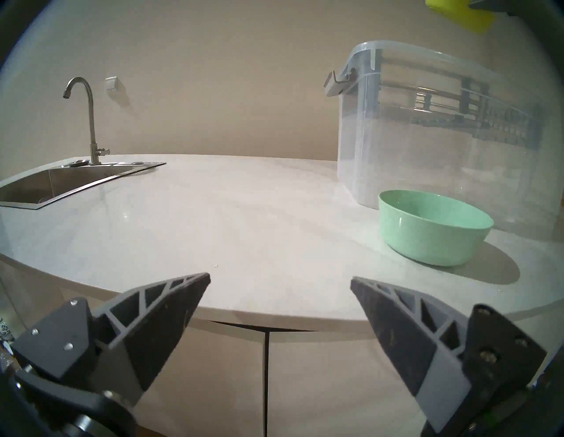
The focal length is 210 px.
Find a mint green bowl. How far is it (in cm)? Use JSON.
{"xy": [435, 229], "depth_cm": 16.4}
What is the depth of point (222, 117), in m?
1.093
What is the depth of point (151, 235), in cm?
21.9
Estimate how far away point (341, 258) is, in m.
0.196
